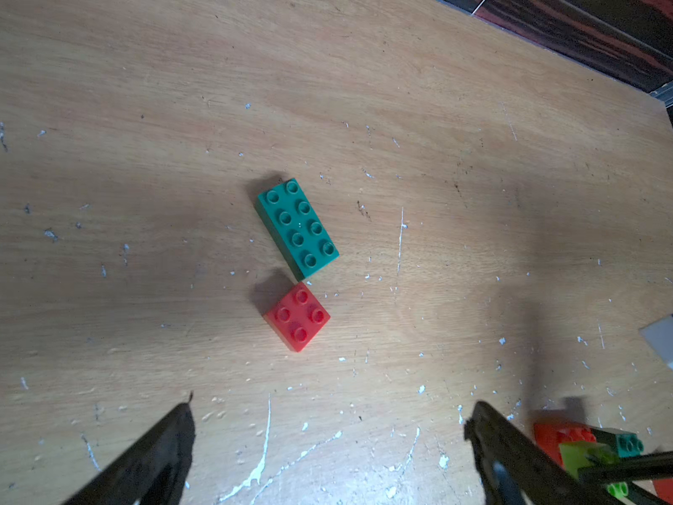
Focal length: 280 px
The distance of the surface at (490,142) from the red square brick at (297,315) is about 30.8 cm.
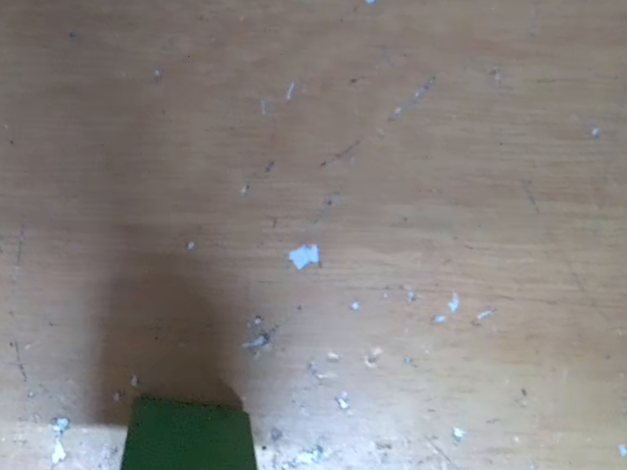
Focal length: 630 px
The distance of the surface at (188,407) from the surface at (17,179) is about 6.9 cm.
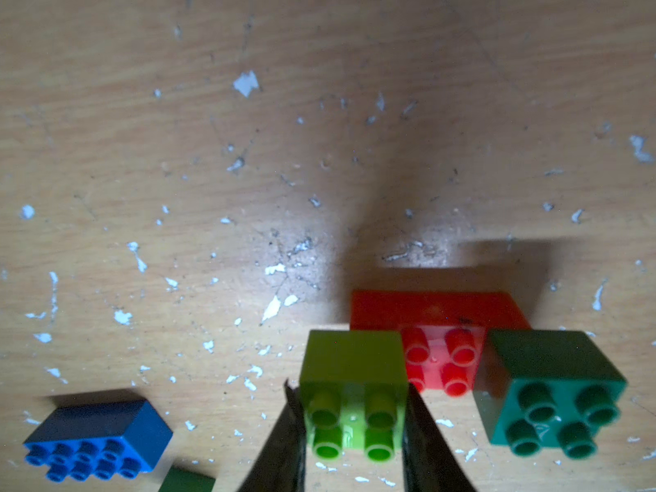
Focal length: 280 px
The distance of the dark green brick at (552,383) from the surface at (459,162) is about 6.6 cm.
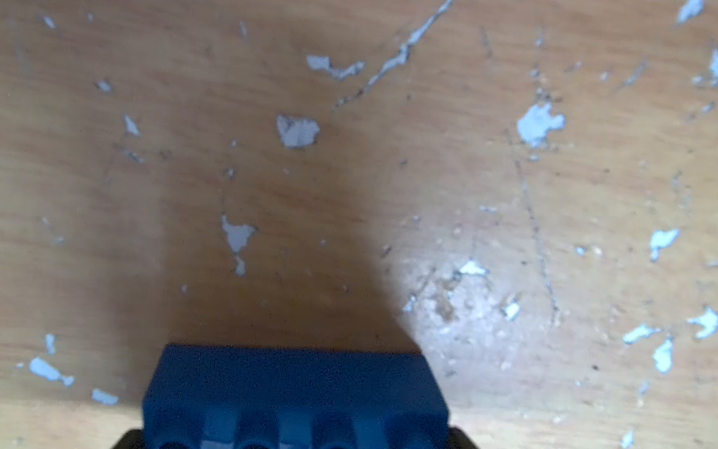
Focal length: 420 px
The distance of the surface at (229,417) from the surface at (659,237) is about 10.2 cm.
